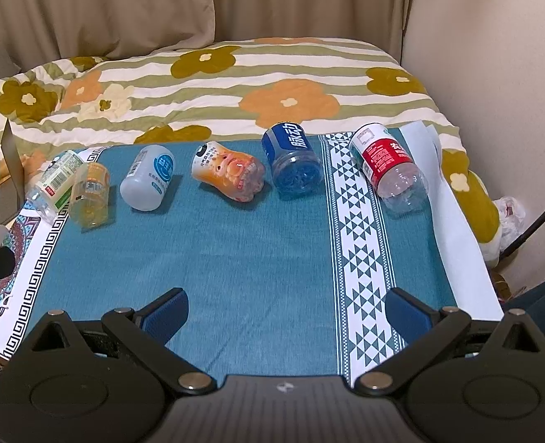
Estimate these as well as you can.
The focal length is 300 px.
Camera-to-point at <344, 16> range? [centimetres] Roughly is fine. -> around 122cm
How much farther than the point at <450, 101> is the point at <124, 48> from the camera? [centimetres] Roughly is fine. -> around 36cm
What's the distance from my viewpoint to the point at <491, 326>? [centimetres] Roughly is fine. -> around 7cm
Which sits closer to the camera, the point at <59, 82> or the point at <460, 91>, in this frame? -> the point at <460, 91>
